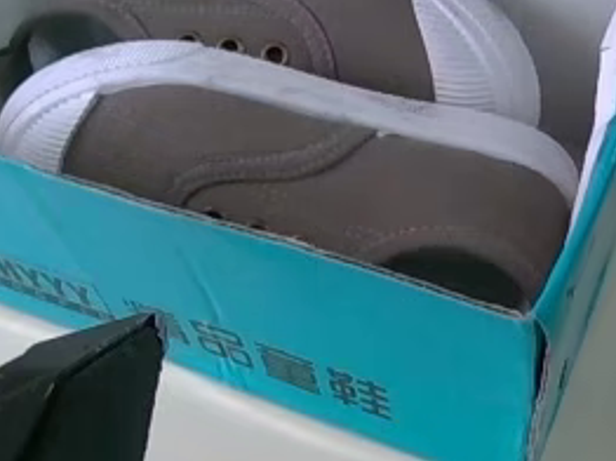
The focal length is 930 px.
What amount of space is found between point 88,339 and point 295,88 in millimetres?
170

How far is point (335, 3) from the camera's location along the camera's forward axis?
27.7cm

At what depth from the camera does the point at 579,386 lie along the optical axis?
0.245 meters

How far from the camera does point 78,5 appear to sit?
0.979ft

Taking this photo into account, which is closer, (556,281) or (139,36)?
(556,281)

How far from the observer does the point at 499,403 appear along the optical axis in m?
0.197

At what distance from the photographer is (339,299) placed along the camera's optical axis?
0.193 metres

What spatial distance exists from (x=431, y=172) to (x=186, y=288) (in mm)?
69

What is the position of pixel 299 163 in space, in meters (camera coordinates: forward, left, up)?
(0.249, 0.002, 0.017)

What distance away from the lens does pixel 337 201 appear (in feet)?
0.797

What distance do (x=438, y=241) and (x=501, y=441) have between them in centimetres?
5.2

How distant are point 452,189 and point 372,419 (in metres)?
0.063

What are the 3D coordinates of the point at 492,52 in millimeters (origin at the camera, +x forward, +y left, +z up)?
(263, -53, 50)

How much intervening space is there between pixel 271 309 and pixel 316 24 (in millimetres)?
102

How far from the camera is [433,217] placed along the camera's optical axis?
0.234 m

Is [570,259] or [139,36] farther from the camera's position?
[139,36]

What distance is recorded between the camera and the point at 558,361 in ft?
0.667

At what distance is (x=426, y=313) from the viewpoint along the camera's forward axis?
7.17 inches

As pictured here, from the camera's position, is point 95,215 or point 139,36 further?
point 139,36

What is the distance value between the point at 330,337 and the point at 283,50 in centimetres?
10.3

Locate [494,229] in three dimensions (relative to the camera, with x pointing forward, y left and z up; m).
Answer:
(0.230, -0.047, 0.000)
